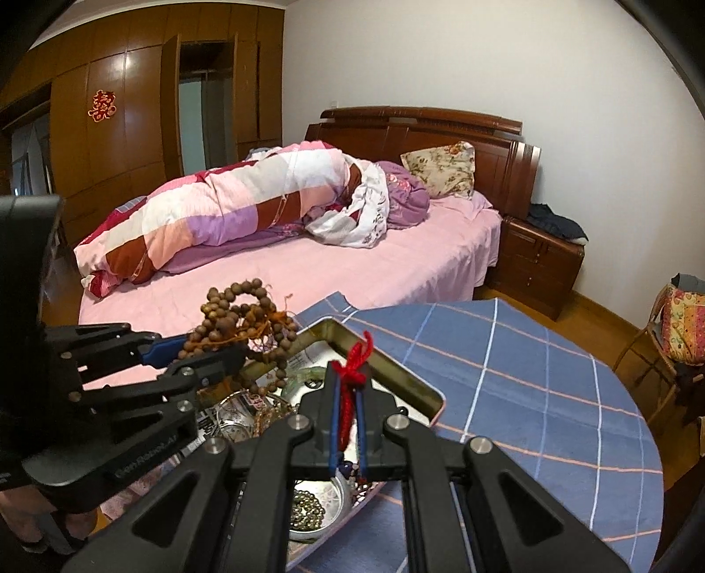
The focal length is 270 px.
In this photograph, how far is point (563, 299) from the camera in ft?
3.789

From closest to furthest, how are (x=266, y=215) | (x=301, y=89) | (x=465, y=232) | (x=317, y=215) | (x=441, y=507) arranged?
(x=441, y=507), (x=266, y=215), (x=317, y=215), (x=465, y=232), (x=301, y=89)

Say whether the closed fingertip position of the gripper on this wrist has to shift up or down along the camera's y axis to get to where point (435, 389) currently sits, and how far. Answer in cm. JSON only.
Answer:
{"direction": "down", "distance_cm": 3.8}

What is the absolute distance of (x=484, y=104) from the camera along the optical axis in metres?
1.268

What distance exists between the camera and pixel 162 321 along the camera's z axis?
0.556 meters

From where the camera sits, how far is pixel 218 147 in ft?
8.091

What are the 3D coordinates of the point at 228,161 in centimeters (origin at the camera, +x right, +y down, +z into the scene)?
(-124.5, -151.5, 245.1)

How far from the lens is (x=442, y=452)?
0.066m

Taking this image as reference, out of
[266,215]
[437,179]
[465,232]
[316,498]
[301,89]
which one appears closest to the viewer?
[316,498]

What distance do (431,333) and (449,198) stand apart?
1.277 meters

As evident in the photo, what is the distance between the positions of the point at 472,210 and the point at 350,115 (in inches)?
55.92

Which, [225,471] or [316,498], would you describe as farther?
[316,498]

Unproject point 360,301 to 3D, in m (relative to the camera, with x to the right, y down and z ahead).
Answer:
(0.039, 0.001, 0.644)

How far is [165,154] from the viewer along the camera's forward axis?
1837mm

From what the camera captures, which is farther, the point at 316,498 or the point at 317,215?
the point at 317,215

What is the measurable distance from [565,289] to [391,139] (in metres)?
1.540

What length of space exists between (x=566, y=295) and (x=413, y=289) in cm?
112.8

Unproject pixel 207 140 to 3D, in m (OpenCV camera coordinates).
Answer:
(-1.662, -1.962, 2.575)

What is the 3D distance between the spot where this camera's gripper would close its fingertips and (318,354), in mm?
163

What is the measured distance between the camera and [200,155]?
9.018 ft

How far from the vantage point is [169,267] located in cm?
72.2

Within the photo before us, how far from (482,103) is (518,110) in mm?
263

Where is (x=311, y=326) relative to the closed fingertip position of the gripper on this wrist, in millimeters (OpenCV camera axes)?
(-32, -12, 134)

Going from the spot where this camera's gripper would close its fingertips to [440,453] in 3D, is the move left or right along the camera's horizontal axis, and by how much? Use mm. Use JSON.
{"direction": "right", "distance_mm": 25}

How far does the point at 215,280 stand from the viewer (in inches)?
27.61

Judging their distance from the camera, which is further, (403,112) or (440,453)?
(403,112)

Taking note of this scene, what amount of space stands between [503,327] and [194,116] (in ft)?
12.293
